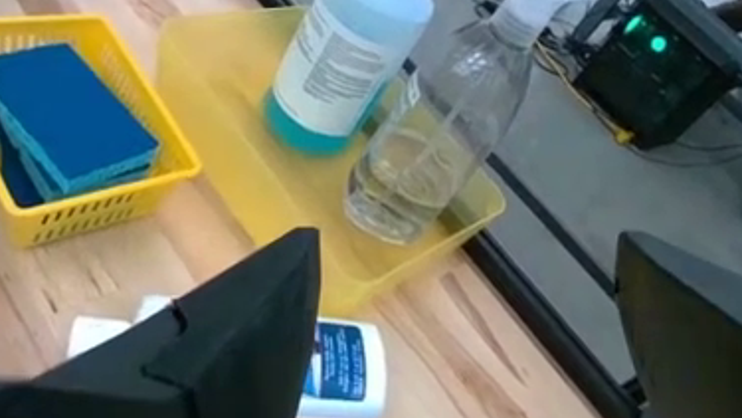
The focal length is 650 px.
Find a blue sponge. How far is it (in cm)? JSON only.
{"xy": [82, 135], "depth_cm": 38.9}
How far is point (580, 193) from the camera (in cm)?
241.0
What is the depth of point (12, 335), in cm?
34.5
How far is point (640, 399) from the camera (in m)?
0.53
